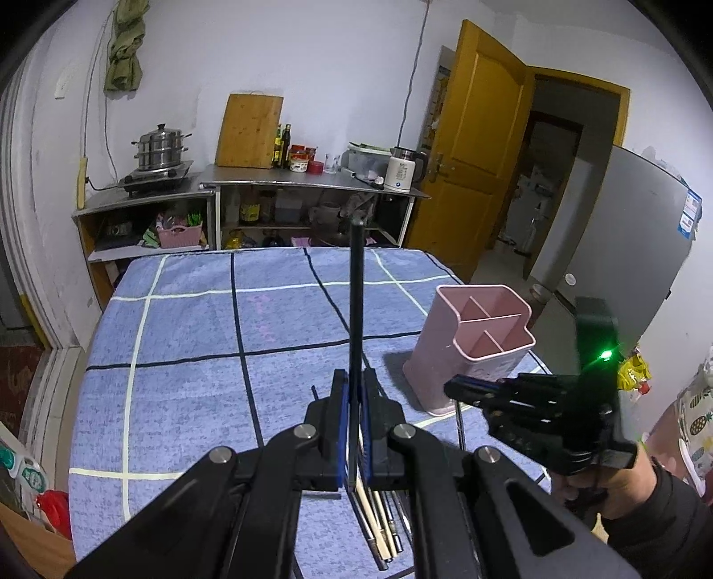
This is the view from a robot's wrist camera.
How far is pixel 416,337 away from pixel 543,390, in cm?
27.0

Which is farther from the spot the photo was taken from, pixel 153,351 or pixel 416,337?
pixel 416,337

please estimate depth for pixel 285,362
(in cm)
35.3

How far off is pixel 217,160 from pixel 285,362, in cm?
142.6

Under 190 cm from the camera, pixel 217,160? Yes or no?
yes

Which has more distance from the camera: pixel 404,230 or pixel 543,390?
pixel 404,230

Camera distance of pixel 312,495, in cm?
22.3

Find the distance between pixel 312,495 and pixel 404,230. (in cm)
147.6

